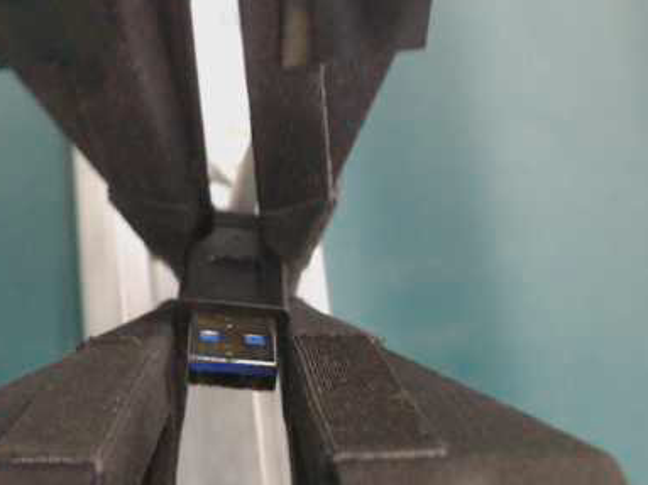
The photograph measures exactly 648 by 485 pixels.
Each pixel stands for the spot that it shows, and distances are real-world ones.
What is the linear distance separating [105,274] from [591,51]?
0.472ft

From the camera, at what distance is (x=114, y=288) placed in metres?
0.27

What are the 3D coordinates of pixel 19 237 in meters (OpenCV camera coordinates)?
(-0.084, -0.001, 0.293)

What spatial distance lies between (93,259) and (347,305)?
0.220 ft

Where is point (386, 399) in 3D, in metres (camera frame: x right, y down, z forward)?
(0.006, 0.015, 0.103)

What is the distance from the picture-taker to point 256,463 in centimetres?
25.9

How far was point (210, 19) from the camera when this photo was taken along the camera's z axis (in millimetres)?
286

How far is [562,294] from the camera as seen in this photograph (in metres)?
0.28

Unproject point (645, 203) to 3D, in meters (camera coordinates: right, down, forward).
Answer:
(0.083, -0.010, 0.286)

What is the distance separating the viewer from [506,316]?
0.28 meters

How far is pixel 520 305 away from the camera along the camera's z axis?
0.918ft

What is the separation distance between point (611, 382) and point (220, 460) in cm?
9.9

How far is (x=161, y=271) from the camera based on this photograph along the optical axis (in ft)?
0.91

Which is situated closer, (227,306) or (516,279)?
(227,306)

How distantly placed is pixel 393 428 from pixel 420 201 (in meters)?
0.20

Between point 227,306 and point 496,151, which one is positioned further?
point 496,151

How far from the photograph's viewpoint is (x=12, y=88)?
1.003ft

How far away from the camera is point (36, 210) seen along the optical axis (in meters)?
0.29

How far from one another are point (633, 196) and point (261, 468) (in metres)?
0.12

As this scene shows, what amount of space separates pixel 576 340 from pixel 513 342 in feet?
0.05
